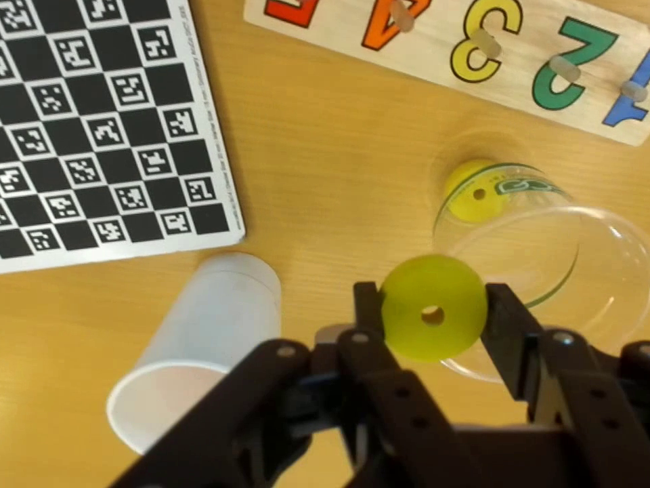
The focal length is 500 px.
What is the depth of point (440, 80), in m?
0.249
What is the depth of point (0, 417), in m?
0.424
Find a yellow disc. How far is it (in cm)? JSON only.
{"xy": [431, 280], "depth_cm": 15.8}
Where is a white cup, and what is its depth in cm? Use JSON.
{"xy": [226, 312], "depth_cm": 26.4}
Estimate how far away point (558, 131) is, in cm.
27.3
